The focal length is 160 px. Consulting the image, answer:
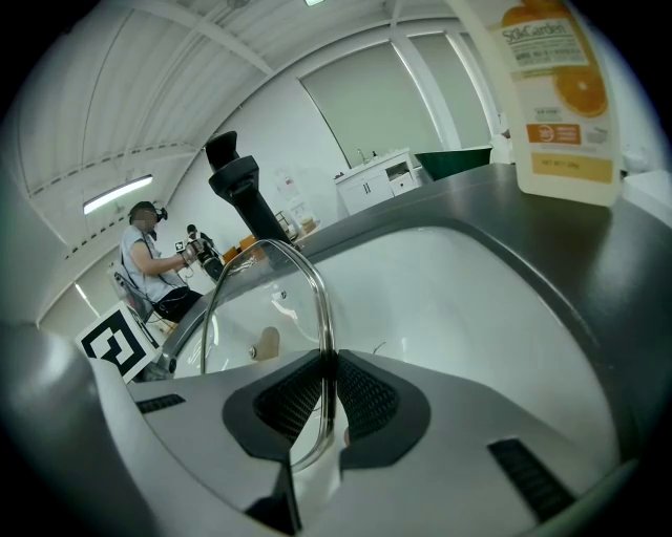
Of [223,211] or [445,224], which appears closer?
[445,224]

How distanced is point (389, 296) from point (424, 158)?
7.505 ft

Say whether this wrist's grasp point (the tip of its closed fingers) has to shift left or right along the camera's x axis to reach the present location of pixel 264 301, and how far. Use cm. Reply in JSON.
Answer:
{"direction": "left", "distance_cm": 9.9}

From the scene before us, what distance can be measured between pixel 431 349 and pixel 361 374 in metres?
0.12

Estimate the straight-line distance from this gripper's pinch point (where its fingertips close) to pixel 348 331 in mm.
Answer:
114

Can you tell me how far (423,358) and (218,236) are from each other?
3.75m

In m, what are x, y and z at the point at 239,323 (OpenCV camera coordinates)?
(-0.170, 0.095, 0.255)

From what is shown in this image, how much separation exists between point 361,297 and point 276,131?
2864mm

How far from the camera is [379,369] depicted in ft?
0.24

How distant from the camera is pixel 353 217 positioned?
0.24 m

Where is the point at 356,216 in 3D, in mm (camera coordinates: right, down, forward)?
(35, -85, 237)

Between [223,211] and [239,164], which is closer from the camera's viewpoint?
[239,164]

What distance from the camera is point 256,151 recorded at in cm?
201.5

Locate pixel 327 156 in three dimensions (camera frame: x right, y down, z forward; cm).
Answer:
(-9.8, -170.5, 205.3)

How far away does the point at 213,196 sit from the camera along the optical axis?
240.8 centimetres

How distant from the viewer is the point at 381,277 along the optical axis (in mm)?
180

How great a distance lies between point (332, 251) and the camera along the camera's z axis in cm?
19.4

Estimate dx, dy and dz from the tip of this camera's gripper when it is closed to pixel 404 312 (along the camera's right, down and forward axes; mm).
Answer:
(91, -5, 68)

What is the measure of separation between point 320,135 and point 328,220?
132.7 cm

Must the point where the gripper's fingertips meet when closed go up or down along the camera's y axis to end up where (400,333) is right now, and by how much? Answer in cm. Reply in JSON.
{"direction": "down", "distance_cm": 2.4}

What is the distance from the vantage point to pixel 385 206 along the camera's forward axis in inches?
8.32

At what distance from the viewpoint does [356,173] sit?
1759 millimetres

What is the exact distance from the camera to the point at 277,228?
8.69 inches

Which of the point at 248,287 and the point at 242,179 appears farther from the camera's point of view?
the point at 248,287

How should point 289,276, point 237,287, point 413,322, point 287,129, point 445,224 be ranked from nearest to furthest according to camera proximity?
1. point 445,224
2. point 413,322
3. point 289,276
4. point 237,287
5. point 287,129

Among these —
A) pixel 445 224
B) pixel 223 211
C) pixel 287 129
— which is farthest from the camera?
pixel 223 211

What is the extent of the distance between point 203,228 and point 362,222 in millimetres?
3876
